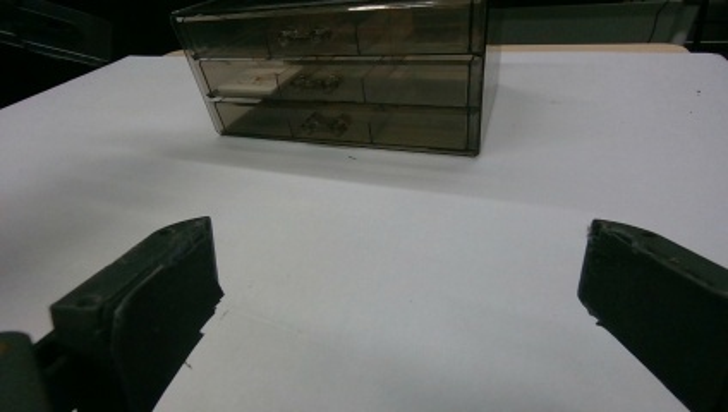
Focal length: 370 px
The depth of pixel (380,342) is 16 centimetres.
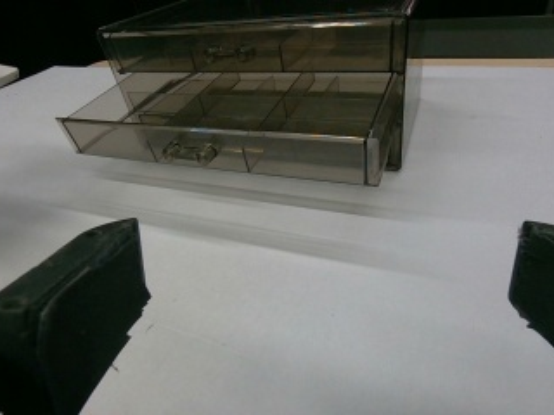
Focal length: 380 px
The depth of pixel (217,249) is 23 centimetres.
